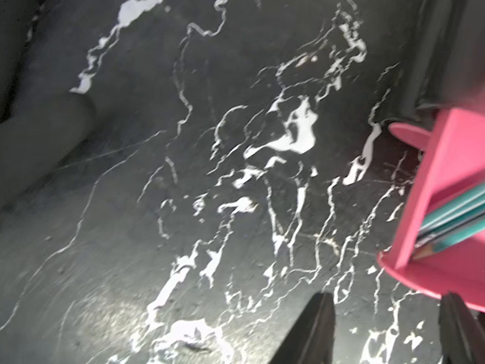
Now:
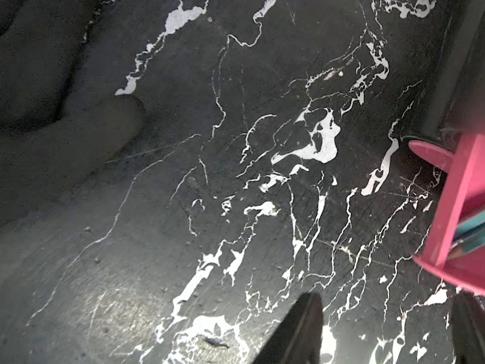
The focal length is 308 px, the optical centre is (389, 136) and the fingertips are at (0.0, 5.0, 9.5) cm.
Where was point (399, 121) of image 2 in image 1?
[380, 105]
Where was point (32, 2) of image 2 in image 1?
out of view
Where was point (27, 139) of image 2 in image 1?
out of view
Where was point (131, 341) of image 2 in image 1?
[105, 352]
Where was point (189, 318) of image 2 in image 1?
[166, 324]
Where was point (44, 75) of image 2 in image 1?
out of view
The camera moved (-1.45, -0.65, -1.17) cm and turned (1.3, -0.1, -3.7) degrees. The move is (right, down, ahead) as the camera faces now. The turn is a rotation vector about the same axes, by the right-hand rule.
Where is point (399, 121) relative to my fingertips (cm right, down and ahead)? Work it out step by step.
Same point in image 1: (380, 105)
Lens distortion: small
With the camera's turn undone = (380, 105) rotated by (-1.3, 0.1, 3.7) degrees = (382, 112)
Disparity in x = 382 − 399 = -17 px
Pixels from centre = 382 − 389 = -7 px
Depth = (focal length × move right − pixels from centre × move ahead) / disparity = (308 × (-1.45) − (-7) × (-1.17)) / (-17) = (-446.6 − 8.19) / (-17) = -454.79 / (-17) = 26.8 cm
Right of the camera = (x − centre x) × depth / focal length = (399 − 389) × 26.8 / 308 = 0.9 cm
Down from the camera = (y − centre y) × depth / focal length = (121 − 136) × 26.8 / 308 = -1.3 cm
From the fingertips = (right, down, depth) − fingertips = (0.9, -1.3, 26.8) − (0.0, 5.0, 9.5) = (0.9, -6.3, 17.3) cm
Would the fingertips close on that exact spot? no
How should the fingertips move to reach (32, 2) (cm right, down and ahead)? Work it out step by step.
Same point in image 1: out of view, so can't triangulate
Estimated depth ≈ 16.9 cm
Right of the camera ≈ -19.7 cm
Down from the camera ≈ -6.9 cm
From the fingertips = (right, down, depth) − fingertips = (-19.7, -6.9, 16.9) − (0.0, 5.0, 9.5) = (-19.7, -11.9, 7.4) cm
Would the fingertips close on that exact spot? no
